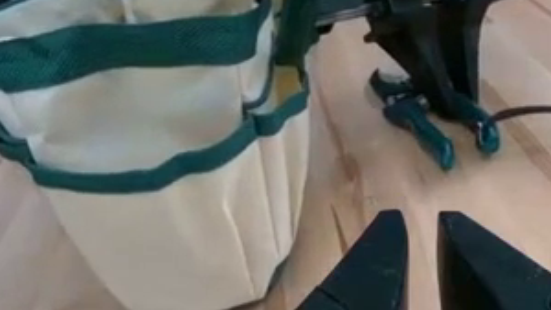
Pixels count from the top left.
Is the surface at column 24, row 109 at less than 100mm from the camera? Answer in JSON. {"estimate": false}
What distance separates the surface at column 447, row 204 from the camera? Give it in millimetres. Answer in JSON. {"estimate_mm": 327}
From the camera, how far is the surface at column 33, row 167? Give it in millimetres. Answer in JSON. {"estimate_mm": 252}
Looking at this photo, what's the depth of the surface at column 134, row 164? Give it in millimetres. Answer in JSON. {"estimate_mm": 252}
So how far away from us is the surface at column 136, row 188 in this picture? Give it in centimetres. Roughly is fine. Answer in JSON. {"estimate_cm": 25}
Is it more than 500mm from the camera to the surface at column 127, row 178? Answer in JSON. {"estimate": false}
